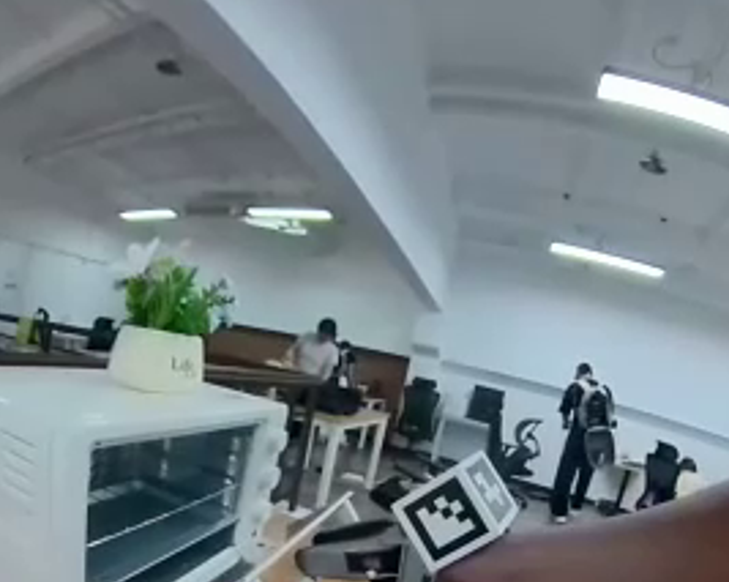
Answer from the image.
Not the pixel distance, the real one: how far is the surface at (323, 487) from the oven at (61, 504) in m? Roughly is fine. 2.7 m
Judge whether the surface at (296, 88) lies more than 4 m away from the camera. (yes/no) no
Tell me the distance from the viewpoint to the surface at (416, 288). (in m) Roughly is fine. 4.8 m
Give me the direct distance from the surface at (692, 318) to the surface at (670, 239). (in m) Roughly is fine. 1.3 m
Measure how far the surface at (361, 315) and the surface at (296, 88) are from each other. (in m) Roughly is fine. 4.1 m
